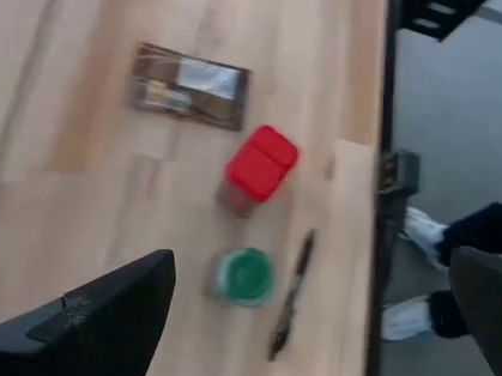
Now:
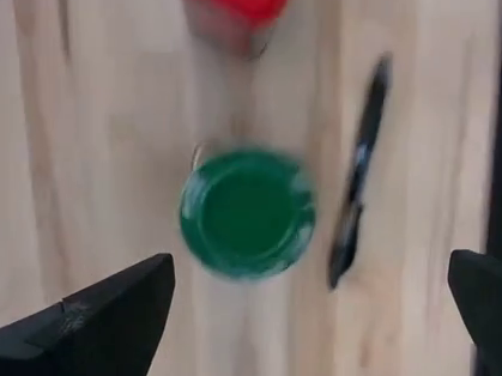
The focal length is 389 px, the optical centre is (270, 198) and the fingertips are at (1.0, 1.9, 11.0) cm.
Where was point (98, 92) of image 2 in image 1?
[159, 219]
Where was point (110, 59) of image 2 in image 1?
[171, 203]
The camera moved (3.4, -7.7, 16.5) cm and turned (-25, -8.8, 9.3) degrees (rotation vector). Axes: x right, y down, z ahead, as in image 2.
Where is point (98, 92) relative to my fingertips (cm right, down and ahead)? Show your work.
In image 1: (159, 219)
Lens distortion: small
Corrected for the turn = (159, 219) rotated by (25, 8.8, -9.3) degrees = (208, 58)
Parallax in x = 208 - 98 = 110 px
Pixels from centre = 208 - 270 = -62 px
Depth = (focal length * move right - pixels from centre * move ahead) / parallax = (389 * 3.4 - (-62) * 16.5) / 110 = (1322.6 - (-1023)) / 110 = 2345.6 / 110 = 21.3 cm
Right of the camera = (x - centre x) * depth / focal length = (98 - 270) * 21.3 / 389 = -9.4 cm
Down from the camera = (y - centre y) * depth / focal length = (92 - 198) * 21.3 / 389 = -5.8 cm
From the fingertips = (right, down, depth) - fingertips = (-9.4, -5.8, 21.3) - (1.0, 1.9, 11.0) = (-10.4, -7.7, 10.3) cm
Between the fingers? no
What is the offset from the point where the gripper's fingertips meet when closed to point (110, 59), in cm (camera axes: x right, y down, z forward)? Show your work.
In image 1: (171, 203)
Lens distortion: small
Corrected for the turn = (171, 203) rotated by (25, 8.8, -9.3) degrees = (215, 38)
Parallax in x = 215 - 110 = 105 px
Pixels from centre = 215 - 270 = -55 px
Depth = (focal length * move right - pixels from centre * move ahead) / parallax = (389 * 3.4 - (-55) * 16.5) / 105 = (1322.6 - (-907.5)) / 105 = 2230.1 / 105 = 21.2 cm
Right of the camera = (x - centre x) * depth / focal length = (110 - 270) * 21.2 / 389 = -8.7 cm
Down from the camera = (y - centre y) * depth / focal length = (59 - 198) * 21.2 / 389 = -7.6 cm
From the fingertips = (right, down, depth) - fingertips = (-8.7, -7.6, 21.2) - (1.0, 1.9, 11.0) = (-9.7, -9.5, 10.2) cm
Between the fingers? no
